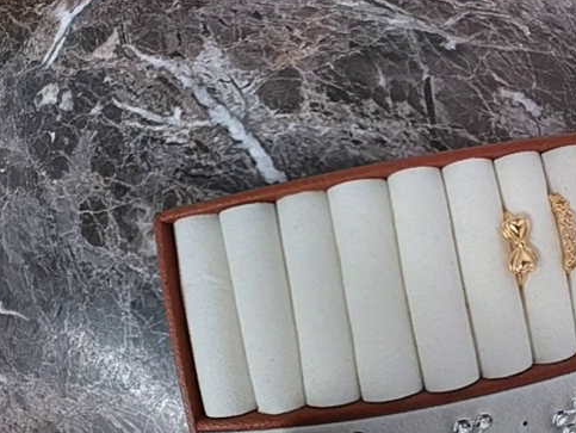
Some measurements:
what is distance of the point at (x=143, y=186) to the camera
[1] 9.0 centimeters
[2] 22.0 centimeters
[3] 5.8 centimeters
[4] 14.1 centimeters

[4] 14.1 centimeters

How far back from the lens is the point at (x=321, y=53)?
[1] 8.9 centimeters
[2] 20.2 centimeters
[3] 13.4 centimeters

[3] 13.4 centimeters

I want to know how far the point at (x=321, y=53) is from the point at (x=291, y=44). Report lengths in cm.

1.2 centimeters

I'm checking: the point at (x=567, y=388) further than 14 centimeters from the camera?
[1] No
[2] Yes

[1] No

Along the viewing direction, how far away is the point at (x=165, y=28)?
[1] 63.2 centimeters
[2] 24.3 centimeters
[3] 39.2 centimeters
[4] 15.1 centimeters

[4] 15.1 centimeters

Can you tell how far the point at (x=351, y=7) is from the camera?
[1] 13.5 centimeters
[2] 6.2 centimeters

[1] 13.5 centimeters

